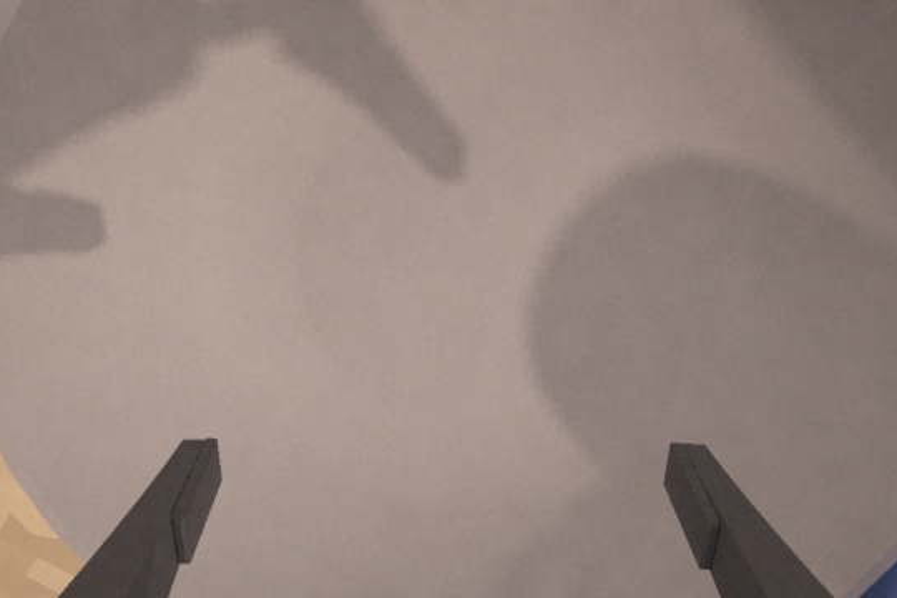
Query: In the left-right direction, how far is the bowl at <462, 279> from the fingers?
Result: 5 mm to the right
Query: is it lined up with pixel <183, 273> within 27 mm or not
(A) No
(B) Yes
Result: A
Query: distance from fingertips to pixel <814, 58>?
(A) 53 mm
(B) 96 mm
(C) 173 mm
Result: B
